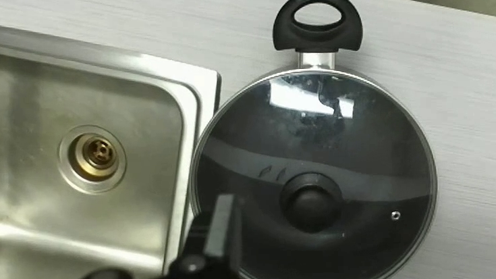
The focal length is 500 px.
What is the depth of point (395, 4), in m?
0.541
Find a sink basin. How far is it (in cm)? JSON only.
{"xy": [35, 145], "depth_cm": 85.0}
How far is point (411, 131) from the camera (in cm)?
46.7
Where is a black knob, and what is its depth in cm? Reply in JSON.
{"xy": [311, 198], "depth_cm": 44.9}
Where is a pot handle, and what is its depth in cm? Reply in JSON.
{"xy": [305, 37], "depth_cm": 45.6}
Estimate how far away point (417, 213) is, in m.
0.487
